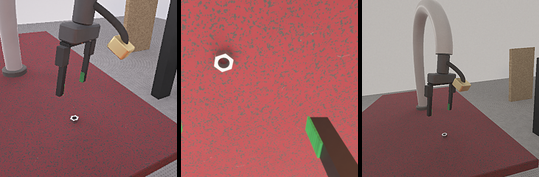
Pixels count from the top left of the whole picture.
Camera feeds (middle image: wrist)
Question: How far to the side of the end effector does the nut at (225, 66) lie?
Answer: left by 0.8 inches

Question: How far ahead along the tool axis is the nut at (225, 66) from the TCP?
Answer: 3.9 inches

